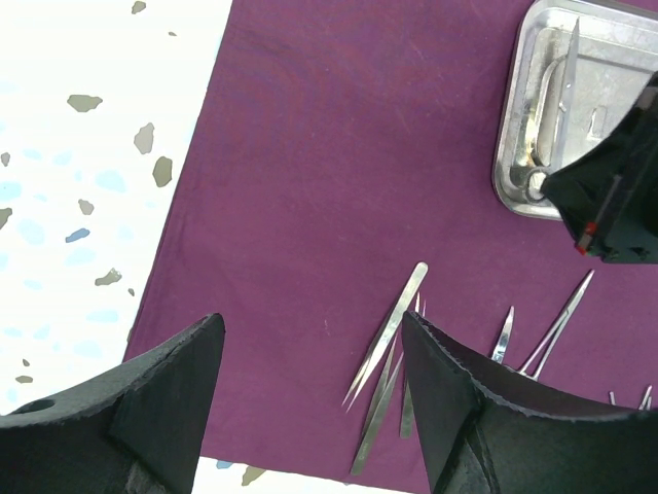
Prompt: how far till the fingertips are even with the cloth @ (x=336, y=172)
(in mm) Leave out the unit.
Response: 151

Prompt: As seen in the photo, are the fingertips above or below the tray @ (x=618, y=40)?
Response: below

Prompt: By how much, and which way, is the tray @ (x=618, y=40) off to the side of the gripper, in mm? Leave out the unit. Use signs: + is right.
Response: 233

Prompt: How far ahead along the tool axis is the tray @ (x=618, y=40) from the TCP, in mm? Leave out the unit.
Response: 249

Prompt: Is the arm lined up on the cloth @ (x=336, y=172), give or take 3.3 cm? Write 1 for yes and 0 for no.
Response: 0

